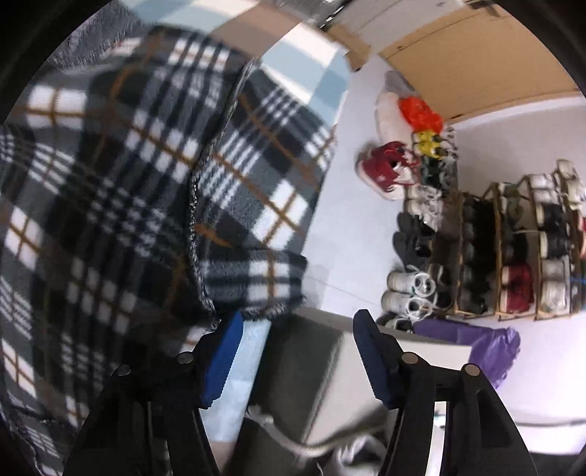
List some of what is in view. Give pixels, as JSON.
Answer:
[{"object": "shoe rack", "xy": [513, 252]}]

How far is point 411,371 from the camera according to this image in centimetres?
6.5

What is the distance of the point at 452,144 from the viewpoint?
1.092 metres

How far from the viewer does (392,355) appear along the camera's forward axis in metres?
0.076

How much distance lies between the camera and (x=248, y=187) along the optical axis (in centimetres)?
13.9

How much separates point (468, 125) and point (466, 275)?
1207mm

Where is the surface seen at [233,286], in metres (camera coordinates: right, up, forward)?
(-0.037, -0.019, 0.121)

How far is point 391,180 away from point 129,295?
2.825 ft

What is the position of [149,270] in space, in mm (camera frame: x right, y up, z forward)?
(-80, -10, 102)

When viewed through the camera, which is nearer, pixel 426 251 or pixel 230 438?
pixel 230 438

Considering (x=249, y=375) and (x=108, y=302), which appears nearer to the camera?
(x=108, y=302)

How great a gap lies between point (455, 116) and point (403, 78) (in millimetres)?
497

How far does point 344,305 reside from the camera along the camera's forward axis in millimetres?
805

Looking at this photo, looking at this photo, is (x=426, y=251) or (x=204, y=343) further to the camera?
(x=426, y=251)

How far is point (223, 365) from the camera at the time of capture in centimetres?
8.3

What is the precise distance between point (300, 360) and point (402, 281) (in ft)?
2.702

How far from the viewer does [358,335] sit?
0.100 meters

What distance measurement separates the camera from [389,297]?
890mm
